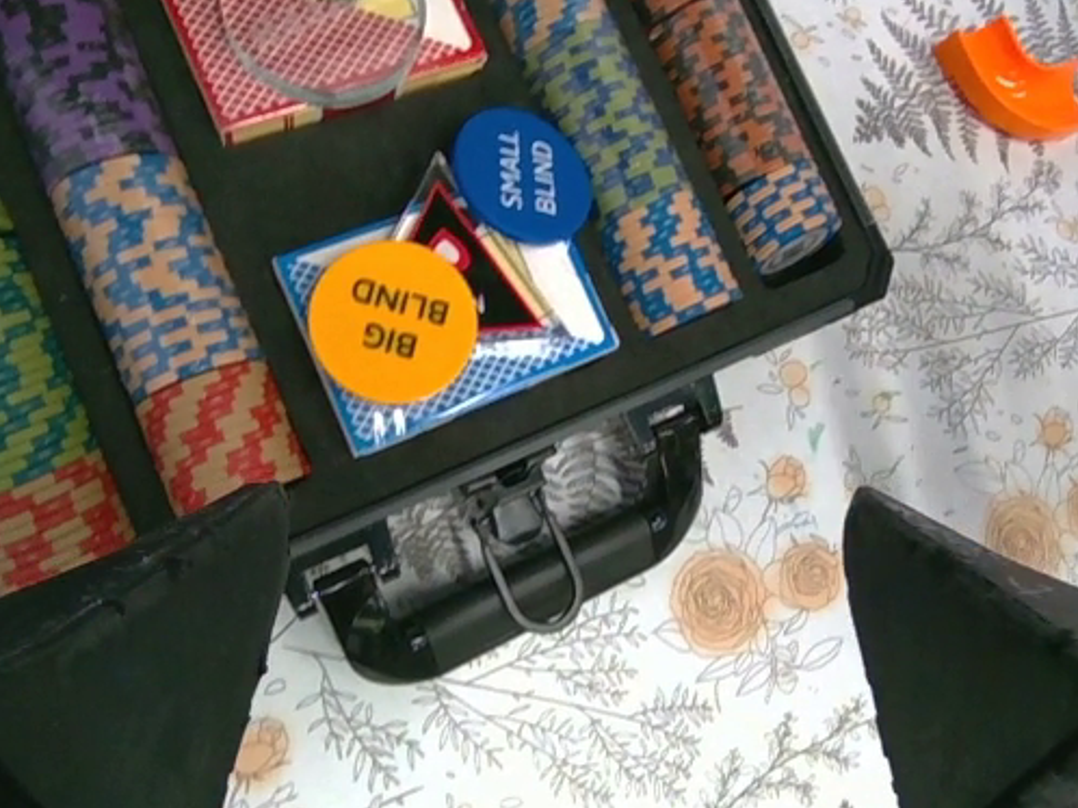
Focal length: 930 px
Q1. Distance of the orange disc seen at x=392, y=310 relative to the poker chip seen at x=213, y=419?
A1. 6 centimeters

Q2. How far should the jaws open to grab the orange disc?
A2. 5 centimeters

